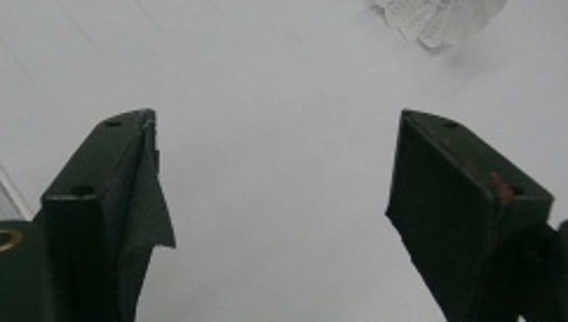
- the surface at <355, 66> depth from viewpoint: 9.7 inches
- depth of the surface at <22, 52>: 7.9 inches
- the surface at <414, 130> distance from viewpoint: 4.1 inches
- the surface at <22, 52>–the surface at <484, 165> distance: 7.3 inches
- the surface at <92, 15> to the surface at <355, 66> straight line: 4.8 inches
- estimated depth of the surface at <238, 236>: 7.3 inches
